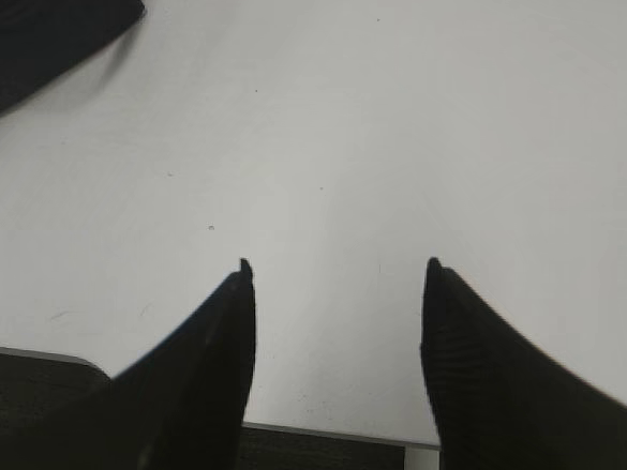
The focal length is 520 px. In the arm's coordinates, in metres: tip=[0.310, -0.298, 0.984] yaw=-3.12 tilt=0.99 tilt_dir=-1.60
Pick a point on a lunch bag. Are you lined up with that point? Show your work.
Lunch bag: pixel (54, 10)
Going straight down, the gripper lands at: (309, 439)
Error right in the image ≈ -0.198 m
Error up in the image ≈ 0.292 m
Image right, in the arm's axes = (cos(yaw), sin(yaw)) = (cos(-3.12), sin(-3.12)) = (-1.000, -0.022)
Image up, in the arm's axes = (-sin(yaw), cos(yaw)) = (0.022, -1.000)
Move = error right × image right + error up × image up = -0.198 × (-1.000, -0.022) + 0.292 × (0.022, -1.000) = (0.204, -0.288) m
Goal = tip + move = (0.310, -0.298) + (0.204, -0.288) = (0.514, -0.586) m
Distance to move = √(0.204² + (-0.288)²) = 0.353 m
Lined up (within 0.02 m)? 0.353 ≥ 0.02, so no
